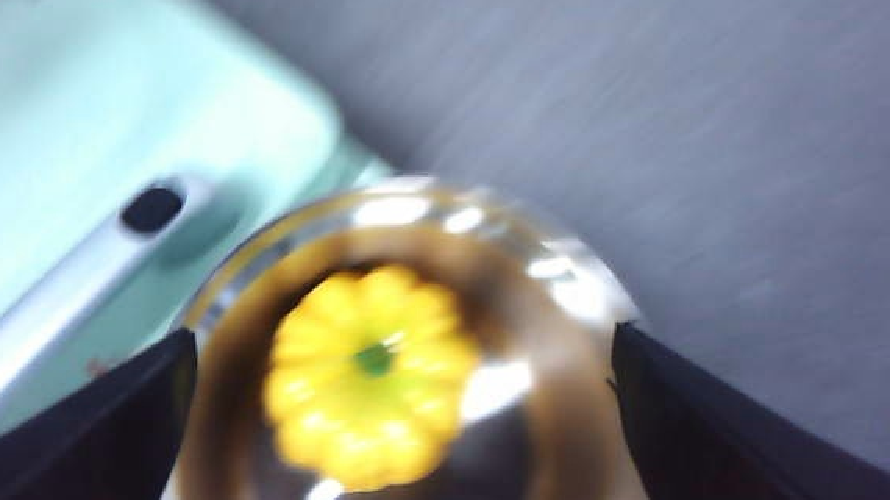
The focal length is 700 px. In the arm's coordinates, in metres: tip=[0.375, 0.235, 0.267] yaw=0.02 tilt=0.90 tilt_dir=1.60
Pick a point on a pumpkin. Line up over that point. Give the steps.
Pumpkin: pixel (370, 372)
Where the gripper would land: (401, 470)
Offset right in the image: about -0.011 m
Offset up in the image: about 0.030 m
Image right, in the arm's axes = (cos(yaw), sin(yaw)) = (cos(0.02), sin(0.02)) = (1.000, 0.020)
Image up, in the arm's axes = (-sin(yaw), cos(yaw)) = (-0.020, 1.000)
Move = offset right * image right + offset up * image up = -0.011 * (1.000, 0.020) + 0.030 * (-0.020, 1.000) = (-0.012, 0.030) m
Target = tip + move = (0.375, 0.235) + (-0.012, 0.030) = (0.363, 0.265) m
Distance to move = sqrt((-0.012)^2 + 0.030^2) = 0.032 m
Lined up before moving (within 0.02 m)? 0.032 >= 0.02, so no
